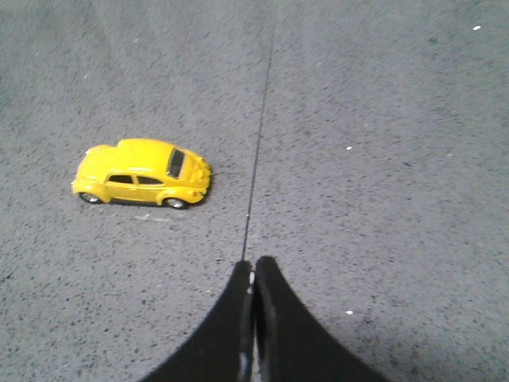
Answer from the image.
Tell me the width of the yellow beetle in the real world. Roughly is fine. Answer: About 5 centimeters
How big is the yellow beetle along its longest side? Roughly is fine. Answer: About 10 centimeters
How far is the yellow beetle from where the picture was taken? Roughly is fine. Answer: About 29 centimeters
